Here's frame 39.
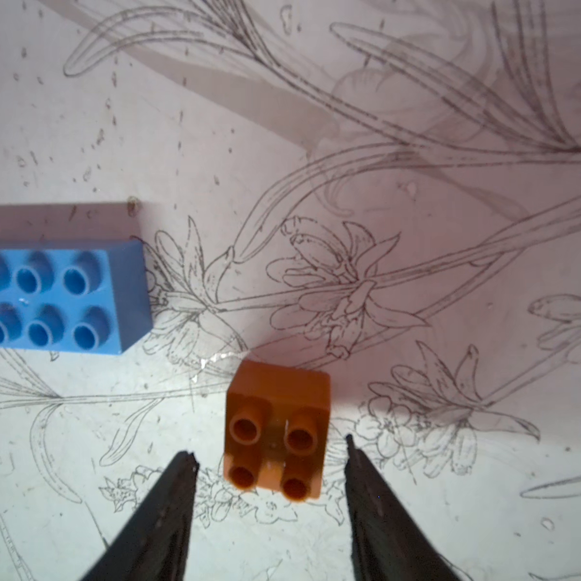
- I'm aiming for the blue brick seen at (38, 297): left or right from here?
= left
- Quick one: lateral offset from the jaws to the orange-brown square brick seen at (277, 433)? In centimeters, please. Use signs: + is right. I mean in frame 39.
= 0.2
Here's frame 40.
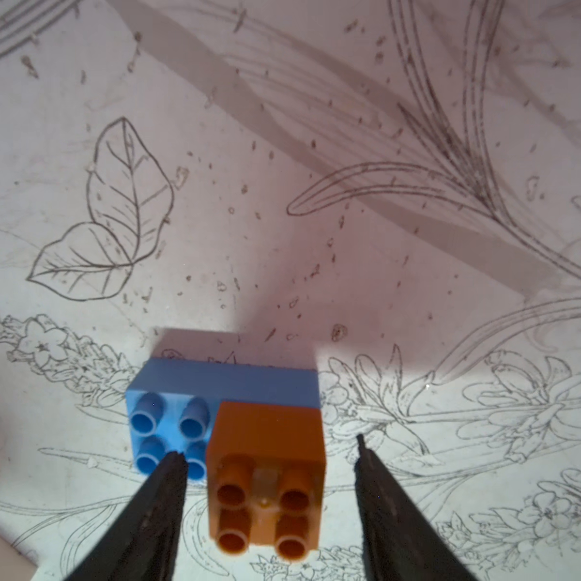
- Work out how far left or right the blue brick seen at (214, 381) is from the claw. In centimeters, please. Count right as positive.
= -1.9
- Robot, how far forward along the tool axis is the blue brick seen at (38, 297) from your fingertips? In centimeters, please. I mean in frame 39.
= 2.6
